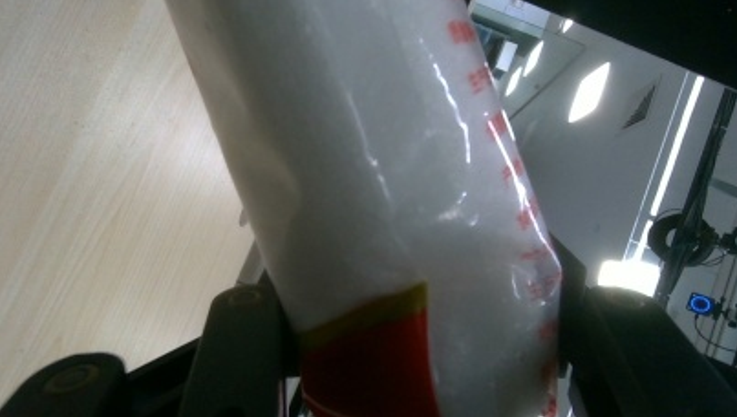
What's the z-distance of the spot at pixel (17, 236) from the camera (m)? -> 0.215
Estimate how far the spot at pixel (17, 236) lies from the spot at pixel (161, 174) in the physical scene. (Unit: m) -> 0.116
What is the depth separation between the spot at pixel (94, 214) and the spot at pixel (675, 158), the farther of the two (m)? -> 2.254
